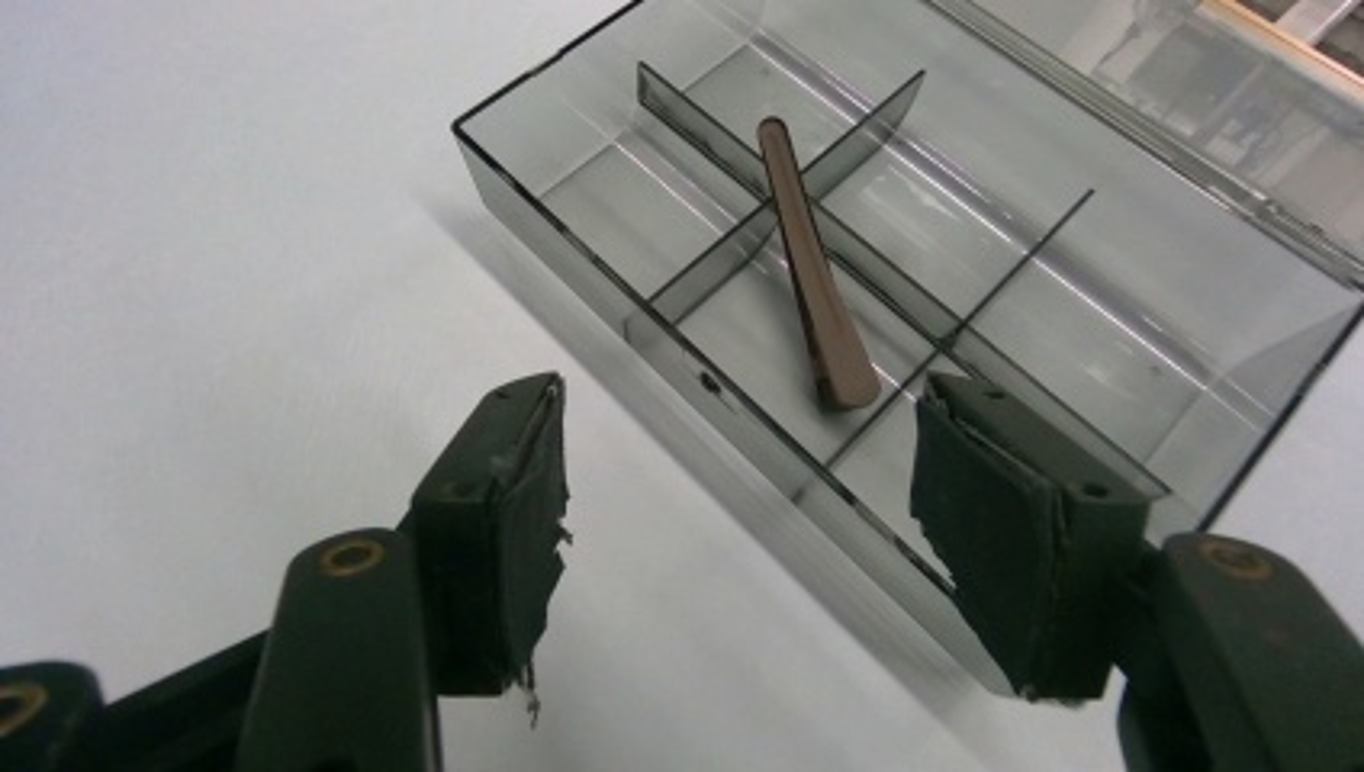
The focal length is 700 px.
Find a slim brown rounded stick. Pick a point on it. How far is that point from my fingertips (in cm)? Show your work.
Where the fingertips would meet: at (736, 426), depth ≈ 11.2 cm
Slim brown rounded stick: at (844, 377), depth ≈ 17.7 cm
Ahead = object depth - fingertip depth = 17.7 - 11.2 = 6.5 cm
Right of the fingertips ≈ 3.2 cm
Down from the fingertips ≈ -0.8 cm
Distance = sqrt(ahead^2 + right^2 + down^2) = sqrt(6.5^2 + 3.2^2 + (-0.8)^2) = 7.3 cm
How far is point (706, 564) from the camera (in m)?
0.176
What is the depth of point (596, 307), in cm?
19.2
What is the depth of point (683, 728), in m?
0.162
